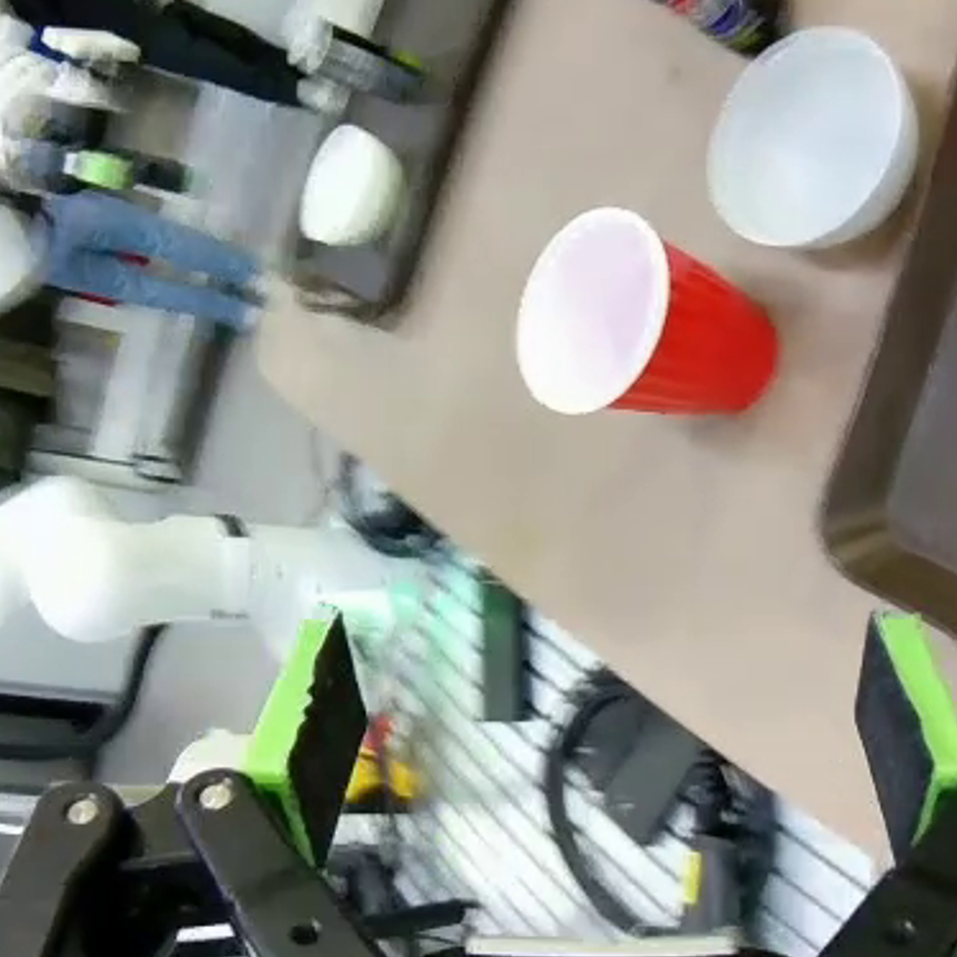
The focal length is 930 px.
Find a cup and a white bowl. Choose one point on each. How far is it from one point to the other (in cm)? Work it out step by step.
Cup: at (610, 277), depth ≈ 45.9 cm
White bowl: at (814, 147), depth ≈ 48.2 cm
Offset in the image plane ≈ 13.4 cm
Depth offset = 48.2 - 45.9 = 2.3 cm
Distance = √(offset in the image plane² + depth offset²) = √(13.4² + 2.3²) = 13.6 cm
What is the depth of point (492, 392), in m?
0.669
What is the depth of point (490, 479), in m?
0.651
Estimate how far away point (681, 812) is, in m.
0.632
